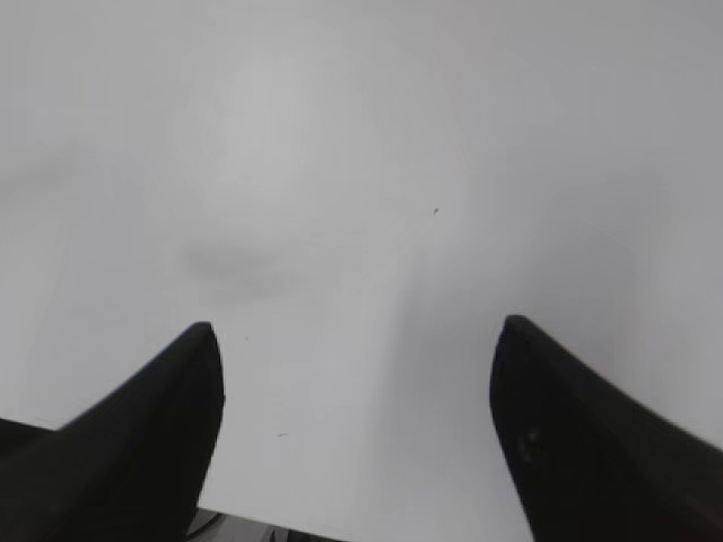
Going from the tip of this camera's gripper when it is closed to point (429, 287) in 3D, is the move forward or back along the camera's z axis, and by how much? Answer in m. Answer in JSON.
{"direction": "forward", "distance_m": 0.166}

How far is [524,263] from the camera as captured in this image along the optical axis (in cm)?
28.4

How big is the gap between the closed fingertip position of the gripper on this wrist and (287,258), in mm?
174

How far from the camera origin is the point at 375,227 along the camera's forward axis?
286 mm

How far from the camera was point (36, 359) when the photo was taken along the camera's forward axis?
301 mm

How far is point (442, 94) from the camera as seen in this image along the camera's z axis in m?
0.279

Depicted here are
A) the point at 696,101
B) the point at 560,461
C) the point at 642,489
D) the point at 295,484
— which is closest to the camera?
the point at 642,489

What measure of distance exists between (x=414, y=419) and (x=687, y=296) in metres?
0.152

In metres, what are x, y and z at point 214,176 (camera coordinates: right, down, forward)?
(-0.077, -0.038, 0.287)

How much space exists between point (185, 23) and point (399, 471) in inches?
10.10

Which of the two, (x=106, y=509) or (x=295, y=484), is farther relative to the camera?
(x=295, y=484)

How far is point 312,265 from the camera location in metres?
0.289

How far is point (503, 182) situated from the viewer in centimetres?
28.1

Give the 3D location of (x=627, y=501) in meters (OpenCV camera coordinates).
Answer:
(0.031, 0.030, 0.066)

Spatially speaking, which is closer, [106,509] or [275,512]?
[106,509]

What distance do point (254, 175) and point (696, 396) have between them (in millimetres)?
253

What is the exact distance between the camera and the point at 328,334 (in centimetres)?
29.2

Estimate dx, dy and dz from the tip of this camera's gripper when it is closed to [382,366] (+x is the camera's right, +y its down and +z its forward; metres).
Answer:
(0.011, 0.036, 0.171)

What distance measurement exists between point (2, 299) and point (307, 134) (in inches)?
7.31

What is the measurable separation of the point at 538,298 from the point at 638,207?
0.220 ft

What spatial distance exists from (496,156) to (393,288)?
8.5cm

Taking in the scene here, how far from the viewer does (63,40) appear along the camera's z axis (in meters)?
0.285

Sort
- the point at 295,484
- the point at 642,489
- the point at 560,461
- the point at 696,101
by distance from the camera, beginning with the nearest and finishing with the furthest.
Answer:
the point at 642,489, the point at 560,461, the point at 696,101, the point at 295,484

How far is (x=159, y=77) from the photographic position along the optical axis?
28.4cm

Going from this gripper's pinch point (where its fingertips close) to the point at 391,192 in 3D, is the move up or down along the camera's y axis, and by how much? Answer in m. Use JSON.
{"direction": "up", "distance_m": 0.055}

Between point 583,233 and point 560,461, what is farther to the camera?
point 583,233

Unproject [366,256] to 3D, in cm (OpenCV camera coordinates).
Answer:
(0.1, 0.3, 28.7)
